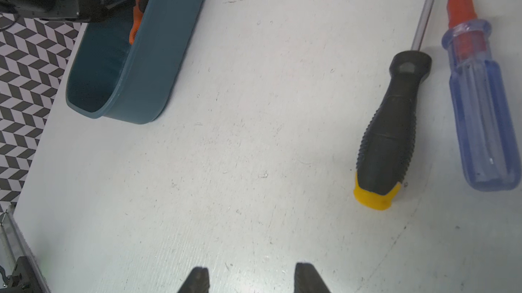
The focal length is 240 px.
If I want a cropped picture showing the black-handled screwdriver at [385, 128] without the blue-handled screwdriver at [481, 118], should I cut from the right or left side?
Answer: right
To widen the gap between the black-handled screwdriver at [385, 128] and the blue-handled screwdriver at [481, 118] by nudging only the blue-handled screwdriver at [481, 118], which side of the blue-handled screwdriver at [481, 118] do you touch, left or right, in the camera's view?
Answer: left
